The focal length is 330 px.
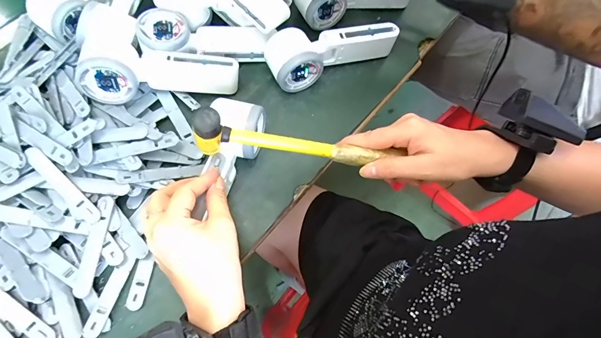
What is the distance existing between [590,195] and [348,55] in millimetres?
298

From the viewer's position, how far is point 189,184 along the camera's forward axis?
0.954 ft

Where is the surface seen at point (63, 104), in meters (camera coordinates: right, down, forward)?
(-0.257, -0.070, 0.360)

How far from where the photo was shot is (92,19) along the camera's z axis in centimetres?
37.2

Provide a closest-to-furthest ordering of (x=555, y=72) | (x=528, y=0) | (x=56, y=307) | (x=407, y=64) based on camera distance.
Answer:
(x=56, y=307)
(x=528, y=0)
(x=407, y=64)
(x=555, y=72)

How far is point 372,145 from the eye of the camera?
0.315m

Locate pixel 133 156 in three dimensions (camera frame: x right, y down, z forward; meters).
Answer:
(-0.174, -0.013, 0.346)

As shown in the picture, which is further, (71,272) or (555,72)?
(555,72)

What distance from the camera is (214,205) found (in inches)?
11.52

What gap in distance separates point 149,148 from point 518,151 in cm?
36.2

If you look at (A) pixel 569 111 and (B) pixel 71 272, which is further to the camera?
(A) pixel 569 111

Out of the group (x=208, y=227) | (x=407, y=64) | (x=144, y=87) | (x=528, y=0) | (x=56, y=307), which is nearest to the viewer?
(x=208, y=227)

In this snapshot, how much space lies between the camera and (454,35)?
568mm

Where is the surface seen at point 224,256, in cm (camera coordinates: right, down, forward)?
(-6.1, 7.0, 26.6)

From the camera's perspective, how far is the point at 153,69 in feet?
1.237

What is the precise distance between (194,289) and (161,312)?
9.9cm

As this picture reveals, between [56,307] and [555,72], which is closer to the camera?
[56,307]

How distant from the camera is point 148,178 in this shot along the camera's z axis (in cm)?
34.9

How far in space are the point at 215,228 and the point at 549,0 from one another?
394 mm

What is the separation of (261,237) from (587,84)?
0.607 metres

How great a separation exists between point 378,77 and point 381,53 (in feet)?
0.115

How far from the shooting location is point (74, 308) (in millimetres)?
307

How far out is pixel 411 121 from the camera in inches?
11.64
